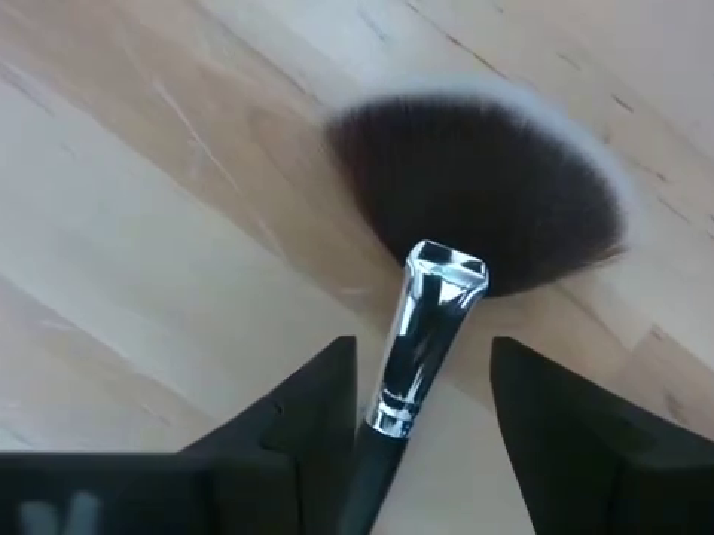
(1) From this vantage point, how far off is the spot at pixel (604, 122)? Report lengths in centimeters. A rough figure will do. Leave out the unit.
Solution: 11
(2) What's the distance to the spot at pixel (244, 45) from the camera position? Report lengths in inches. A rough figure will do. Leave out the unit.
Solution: 4
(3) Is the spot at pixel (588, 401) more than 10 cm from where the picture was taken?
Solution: no
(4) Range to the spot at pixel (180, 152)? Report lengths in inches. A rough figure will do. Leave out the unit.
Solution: 4
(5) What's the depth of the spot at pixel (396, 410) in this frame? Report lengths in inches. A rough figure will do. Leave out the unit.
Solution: 4
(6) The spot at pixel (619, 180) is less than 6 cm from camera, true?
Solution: no
